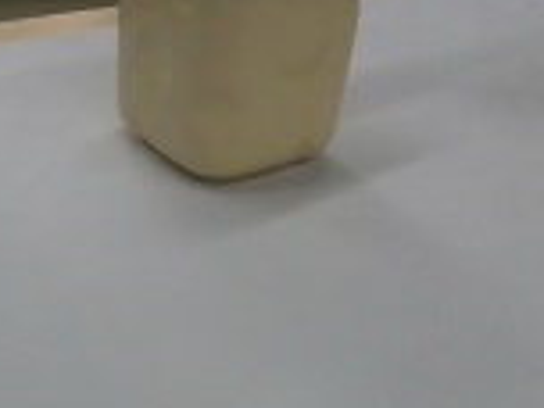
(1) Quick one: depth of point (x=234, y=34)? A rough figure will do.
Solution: 29 centimetres.
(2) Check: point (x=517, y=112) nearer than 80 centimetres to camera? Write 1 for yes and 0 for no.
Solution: 1
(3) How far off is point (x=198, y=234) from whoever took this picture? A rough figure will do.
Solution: 30 centimetres.
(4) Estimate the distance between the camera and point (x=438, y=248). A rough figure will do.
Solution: 31 centimetres.
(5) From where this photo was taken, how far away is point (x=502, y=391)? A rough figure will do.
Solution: 24 centimetres.
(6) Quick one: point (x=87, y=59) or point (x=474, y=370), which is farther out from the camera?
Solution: Point (x=87, y=59).
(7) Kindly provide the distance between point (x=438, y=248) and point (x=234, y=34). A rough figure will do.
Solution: 11 centimetres.
